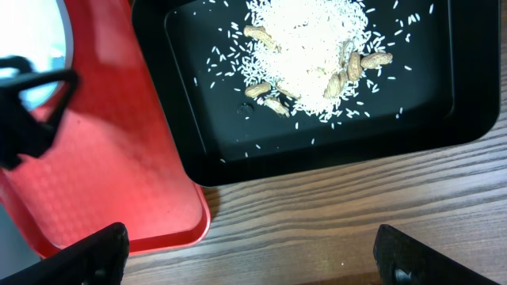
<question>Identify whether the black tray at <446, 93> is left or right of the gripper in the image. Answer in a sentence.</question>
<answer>To bring the tool in line with the black tray at <446, 93>, nudge it right.</answer>
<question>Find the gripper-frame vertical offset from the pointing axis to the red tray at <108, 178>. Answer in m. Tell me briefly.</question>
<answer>The gripper should go 0.107 m down.</answer>
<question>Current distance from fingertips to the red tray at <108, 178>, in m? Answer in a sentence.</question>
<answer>The distance separating the red tray at <108, 178> from the fingertips is 0.294 m.</answer>
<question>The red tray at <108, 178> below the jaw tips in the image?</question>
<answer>No.</answer>
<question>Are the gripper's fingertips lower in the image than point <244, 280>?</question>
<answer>No.</answer>
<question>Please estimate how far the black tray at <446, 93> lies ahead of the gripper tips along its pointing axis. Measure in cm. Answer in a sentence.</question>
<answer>Along where the gripper points, the separation between its tips and the black tray at <446, 93> is 15.6 cm.</answer>
